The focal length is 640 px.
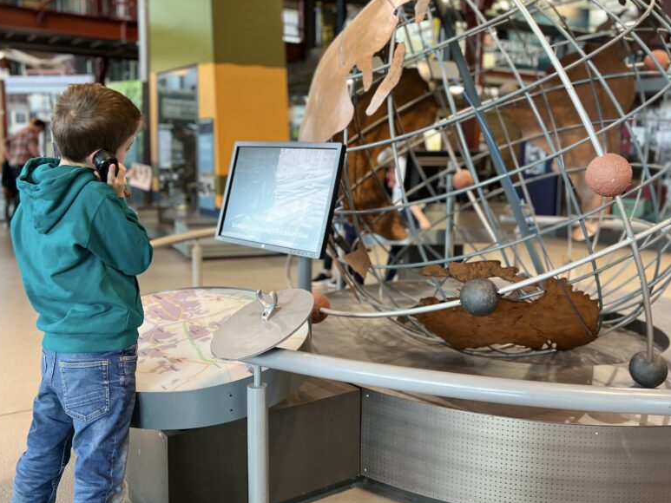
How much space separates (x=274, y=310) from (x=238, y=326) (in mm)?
89

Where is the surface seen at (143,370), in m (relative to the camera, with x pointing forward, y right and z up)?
(1.64, -0.48, -0.30)

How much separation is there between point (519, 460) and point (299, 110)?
47.2ft

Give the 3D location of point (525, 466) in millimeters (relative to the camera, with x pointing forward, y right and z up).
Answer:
(1782, 525, -591)

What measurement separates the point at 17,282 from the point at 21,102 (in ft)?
20.9

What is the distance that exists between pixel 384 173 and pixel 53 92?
7727 mm

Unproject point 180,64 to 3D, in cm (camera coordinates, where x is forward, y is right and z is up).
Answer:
(688, -166, 201)

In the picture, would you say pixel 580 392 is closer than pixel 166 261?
Yes

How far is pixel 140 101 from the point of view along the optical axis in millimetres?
7351

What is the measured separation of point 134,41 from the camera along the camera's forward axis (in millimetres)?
9261

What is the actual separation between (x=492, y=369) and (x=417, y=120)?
1346 mm

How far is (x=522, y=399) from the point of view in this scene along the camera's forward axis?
3.82 ft

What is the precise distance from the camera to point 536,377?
2.16 metres

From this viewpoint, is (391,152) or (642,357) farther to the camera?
(391,152)

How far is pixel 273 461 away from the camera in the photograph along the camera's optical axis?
1864 millimetres

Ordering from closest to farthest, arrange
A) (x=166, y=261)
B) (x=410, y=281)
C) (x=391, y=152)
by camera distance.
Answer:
(x=410, y=281) < (x=391, y=152) < (x=166, y=261)

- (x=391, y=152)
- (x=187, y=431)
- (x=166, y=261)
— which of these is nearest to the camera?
(x=187, y=431)

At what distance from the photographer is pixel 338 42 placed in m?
2.02

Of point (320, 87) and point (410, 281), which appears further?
point (410, 281)

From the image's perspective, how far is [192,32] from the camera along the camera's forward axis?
659 centimetres

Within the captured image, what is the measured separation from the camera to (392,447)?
1.96 meters

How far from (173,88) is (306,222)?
5841 millimetres

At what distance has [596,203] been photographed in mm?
3181
